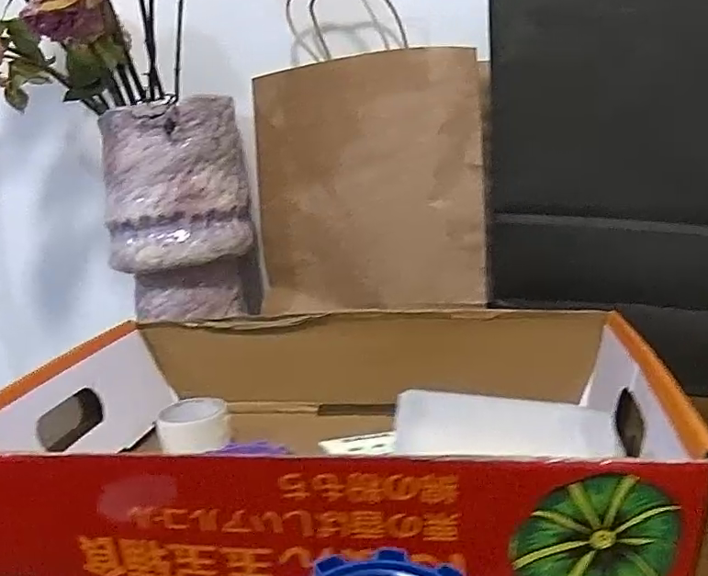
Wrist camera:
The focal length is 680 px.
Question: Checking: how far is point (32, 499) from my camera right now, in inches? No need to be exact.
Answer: 9 in

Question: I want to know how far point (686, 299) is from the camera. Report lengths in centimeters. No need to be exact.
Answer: 45 cm

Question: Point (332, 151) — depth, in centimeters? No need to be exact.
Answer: 57 cm

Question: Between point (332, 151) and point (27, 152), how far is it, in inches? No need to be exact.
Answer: 16 in

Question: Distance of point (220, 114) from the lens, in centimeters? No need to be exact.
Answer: 57 cm

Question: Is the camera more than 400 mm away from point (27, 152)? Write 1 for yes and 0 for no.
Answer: 1

